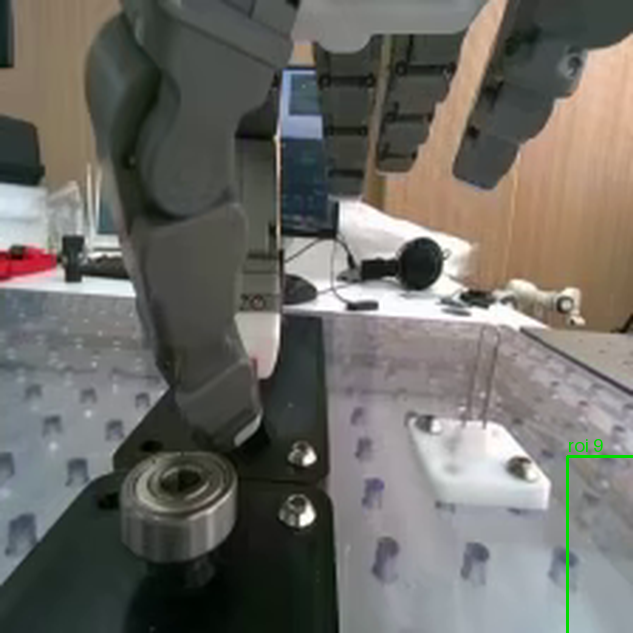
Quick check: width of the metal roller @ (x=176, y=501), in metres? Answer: 0.023
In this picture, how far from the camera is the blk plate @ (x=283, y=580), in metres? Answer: 0.084
